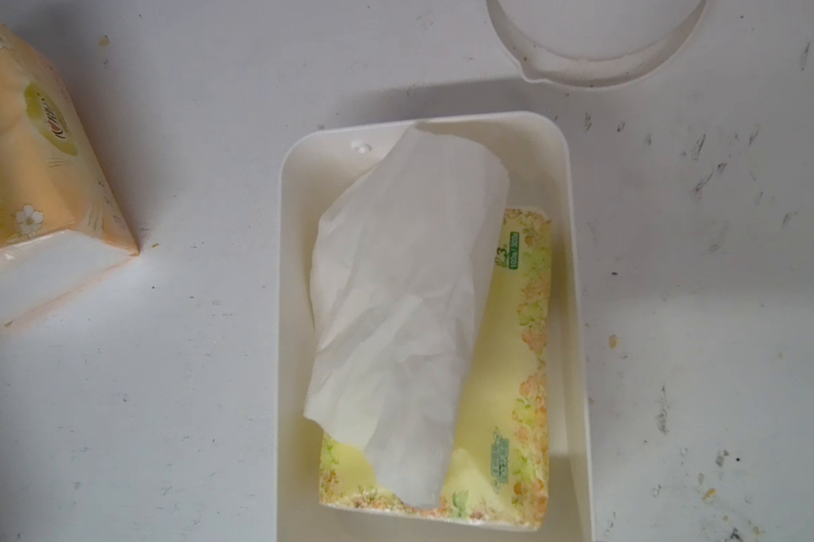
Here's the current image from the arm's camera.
Operator: The tissue paper at (403,257) — real length? Report lengths in mm. Format: JSON
Robot: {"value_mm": 122}
